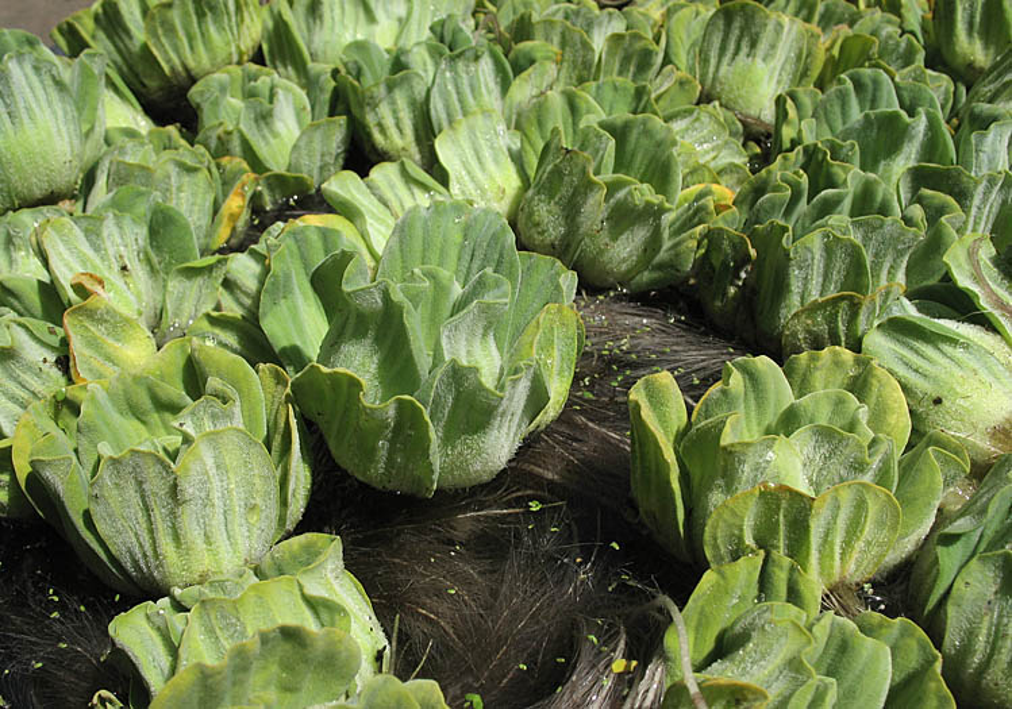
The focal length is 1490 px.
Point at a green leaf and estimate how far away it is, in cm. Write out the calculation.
Pixel: (808, 528)
Edge pixels: (707, 527), (897, 531)
Size in pixels = √((897 - 707)² + (531 - 527)²) = 190 px
Physical size ≈ 6.8 cm
Distance from the camera = focal length · physical size / size in pixels = 1490 · 6.8 / 190 = 53.3 cm
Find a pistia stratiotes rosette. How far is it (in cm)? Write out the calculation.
Pixel: (789, 466)
Edge pixels: (633, 453), (957, 480)
Size in pixels = √((957 - 633)² + (480 - 453)²) = 325 px
Physical size ≈ 12.0 cm
Distance from the camera = focal length · physical size / size in pixels = 1490 · 12.0 / 325 = 55.0 cm
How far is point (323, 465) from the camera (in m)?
0.611
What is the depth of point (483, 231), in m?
0.629
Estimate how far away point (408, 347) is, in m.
0.566
